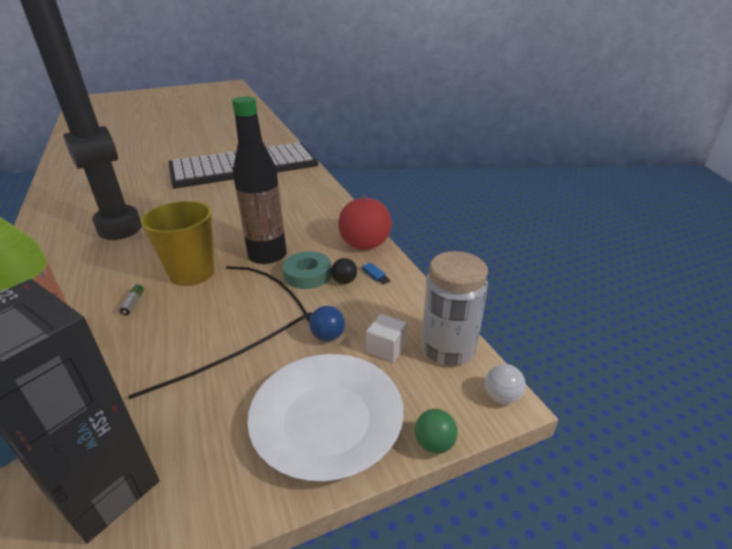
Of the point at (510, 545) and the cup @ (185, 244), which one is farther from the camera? point at (510, 545)
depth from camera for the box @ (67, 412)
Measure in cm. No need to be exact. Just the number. 32
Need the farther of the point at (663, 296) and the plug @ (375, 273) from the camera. point at (663, 296)
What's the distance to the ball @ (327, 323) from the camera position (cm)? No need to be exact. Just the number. 53
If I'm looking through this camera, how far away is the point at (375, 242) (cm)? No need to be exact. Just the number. 70
